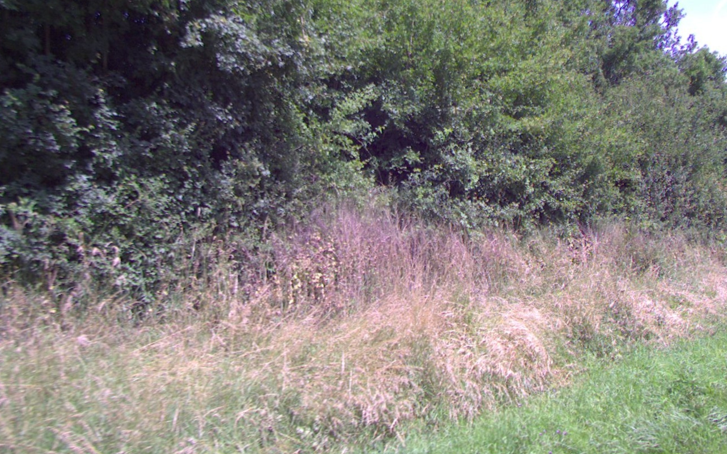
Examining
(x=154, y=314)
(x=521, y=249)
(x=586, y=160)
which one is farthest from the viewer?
(x=586, y=160)

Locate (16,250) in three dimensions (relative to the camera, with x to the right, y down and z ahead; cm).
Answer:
(-341, 23, 557)

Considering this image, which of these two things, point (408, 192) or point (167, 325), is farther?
point (408, 192)

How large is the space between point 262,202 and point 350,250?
1.54m

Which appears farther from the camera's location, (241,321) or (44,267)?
(241,321)

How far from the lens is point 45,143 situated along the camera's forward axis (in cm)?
556

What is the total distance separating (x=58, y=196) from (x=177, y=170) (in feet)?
4.35

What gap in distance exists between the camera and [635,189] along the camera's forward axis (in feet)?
49.3

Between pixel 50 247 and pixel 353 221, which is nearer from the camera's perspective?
pixel 50 247

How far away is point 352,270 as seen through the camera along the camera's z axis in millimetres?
7952

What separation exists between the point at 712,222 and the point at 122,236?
58.9 feet

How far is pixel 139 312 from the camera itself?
20.6 feet

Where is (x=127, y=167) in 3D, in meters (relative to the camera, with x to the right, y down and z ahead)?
(-2.55, -0.62, 6.13)

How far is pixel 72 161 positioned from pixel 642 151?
47.3 ft

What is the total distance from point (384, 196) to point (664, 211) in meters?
9.68

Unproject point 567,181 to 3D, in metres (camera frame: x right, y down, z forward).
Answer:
(4.45, -0.97, 12.26)

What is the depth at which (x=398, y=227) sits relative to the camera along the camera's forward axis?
8510 mm

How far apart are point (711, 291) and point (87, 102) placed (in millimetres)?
11937

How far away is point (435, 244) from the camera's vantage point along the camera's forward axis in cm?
898

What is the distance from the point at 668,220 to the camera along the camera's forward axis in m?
14.0

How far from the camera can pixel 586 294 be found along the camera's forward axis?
23.9 ft

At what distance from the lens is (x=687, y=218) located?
16.5 m

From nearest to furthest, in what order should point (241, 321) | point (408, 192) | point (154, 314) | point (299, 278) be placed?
point (154, 314) < point (241, 321) < point (299, 278) < point (408, 192)
